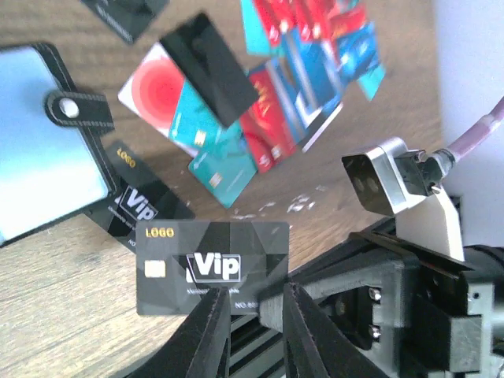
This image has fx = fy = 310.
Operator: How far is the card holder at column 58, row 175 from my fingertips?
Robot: 15.6 centimeters
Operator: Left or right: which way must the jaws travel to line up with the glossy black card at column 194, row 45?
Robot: left
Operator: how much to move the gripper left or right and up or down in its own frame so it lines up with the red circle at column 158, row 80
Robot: 7.3 centimeters left, 5.0 centimeters up
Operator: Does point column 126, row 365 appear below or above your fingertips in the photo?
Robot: below
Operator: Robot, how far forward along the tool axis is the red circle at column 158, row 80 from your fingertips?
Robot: 17.1 centimeters
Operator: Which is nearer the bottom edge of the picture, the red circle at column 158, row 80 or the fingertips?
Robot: the fingertips
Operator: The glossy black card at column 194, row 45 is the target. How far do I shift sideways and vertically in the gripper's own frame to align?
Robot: 4.9 centimeters left, 7.5 centimeters up
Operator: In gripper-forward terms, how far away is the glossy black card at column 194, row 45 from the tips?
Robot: 19.9 centimeters
